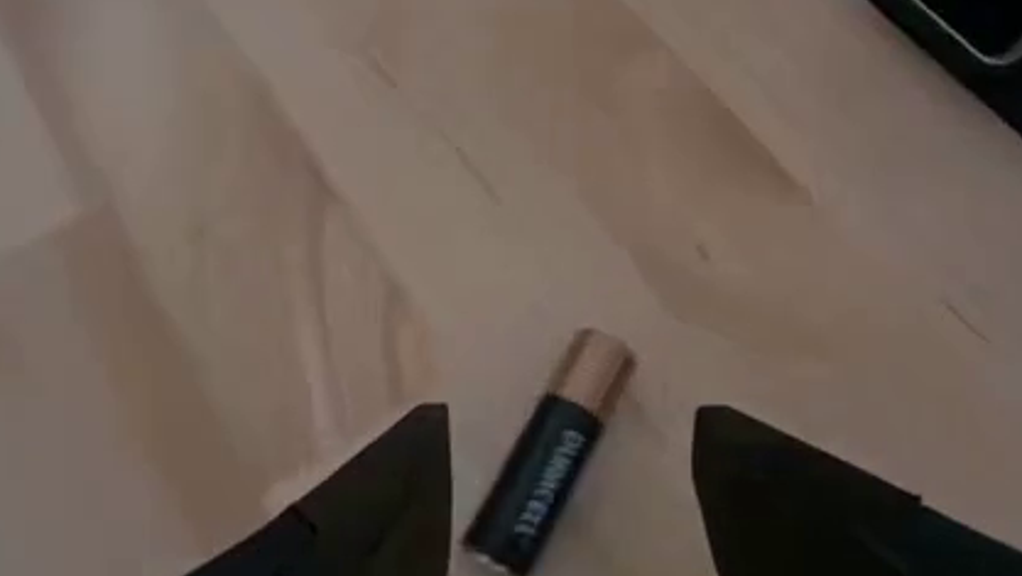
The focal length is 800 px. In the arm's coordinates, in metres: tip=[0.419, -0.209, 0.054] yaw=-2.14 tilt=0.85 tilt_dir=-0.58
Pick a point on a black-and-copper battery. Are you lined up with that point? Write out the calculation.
Black-and-copper battery: pixel (545, 481)
Spot straight below the gripper: (553, 516)
Gap right in the picture ≈ -0.002 m
Gap up in the picture ≈ 0.006 m
Picture right, in the arm's axes = (cos(yaw), sin(yaw)) = (cos(-2.14), sin(-2.14)) = (-0.539, -0.842)
Picture up, in the arm's axes = (-sin(yaw), cos(yaw)) = (0.842, -0.539)
Move = gap right × picture right + gap up × picture up = -0.002 × (-0.539, -0.842) + 0.006 × (0.842, -0.539) = (0.006, -0.002) m
Target = tip + move = (0.419, -0.209) + (0.006, -0.002) = (0.425, -0.211) m
Distance to move = √(0.006² + (-0.002)²) = 0.006 m
Lined up (within 0.02 m)? 0.006 < 0.02, so yes
